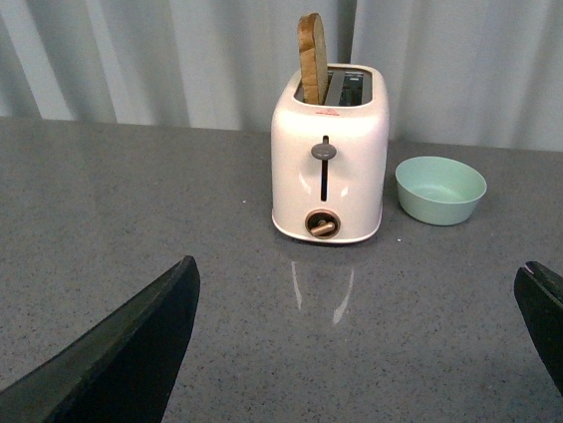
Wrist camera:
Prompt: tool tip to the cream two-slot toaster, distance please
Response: 28.9 cm.

